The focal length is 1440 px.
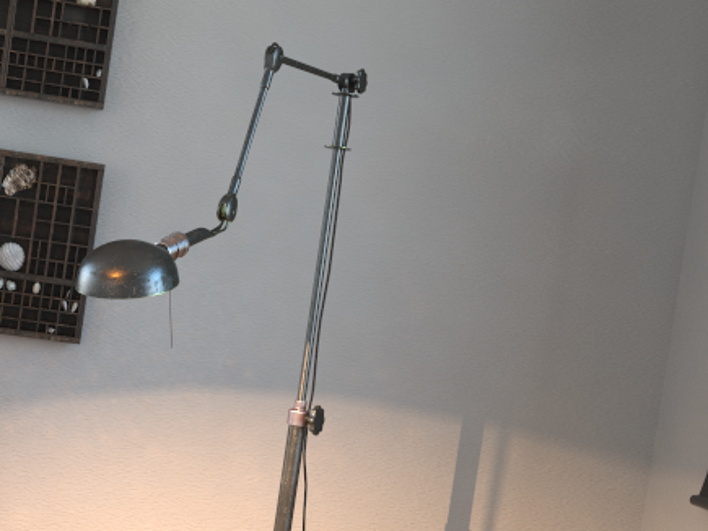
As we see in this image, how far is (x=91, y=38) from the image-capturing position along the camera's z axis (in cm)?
329

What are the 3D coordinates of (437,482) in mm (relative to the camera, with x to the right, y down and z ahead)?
(199, 526, 3516)

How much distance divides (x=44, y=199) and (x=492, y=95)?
110cm

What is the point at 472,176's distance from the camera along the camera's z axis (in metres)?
3.53

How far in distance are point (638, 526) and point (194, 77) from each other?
1546mm

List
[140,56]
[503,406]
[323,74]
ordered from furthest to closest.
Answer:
[503,406] → [140,56] → [323,74]

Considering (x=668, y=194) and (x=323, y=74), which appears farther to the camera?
(x=668, y=194)

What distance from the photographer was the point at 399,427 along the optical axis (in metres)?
3.49

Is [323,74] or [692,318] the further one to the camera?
[692,318]

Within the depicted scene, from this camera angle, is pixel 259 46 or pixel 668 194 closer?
pixel 259 46

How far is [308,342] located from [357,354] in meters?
0.84

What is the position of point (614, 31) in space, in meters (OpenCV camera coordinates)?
(0.62, -0.56, 3.61)

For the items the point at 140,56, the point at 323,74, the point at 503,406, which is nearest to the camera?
the point at 323,74

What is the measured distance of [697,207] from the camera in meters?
3.63

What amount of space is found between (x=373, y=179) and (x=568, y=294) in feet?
1.83

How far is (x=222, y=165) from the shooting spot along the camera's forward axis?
338 cm

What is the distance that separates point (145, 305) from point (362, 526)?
0.75 metres

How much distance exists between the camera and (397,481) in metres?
3.49

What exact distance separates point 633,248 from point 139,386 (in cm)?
125

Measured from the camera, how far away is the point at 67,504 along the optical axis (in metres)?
3.30

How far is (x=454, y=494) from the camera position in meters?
3.53

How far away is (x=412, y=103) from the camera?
3.49 meters

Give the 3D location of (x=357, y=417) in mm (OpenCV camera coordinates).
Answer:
(7, 365, 3467)
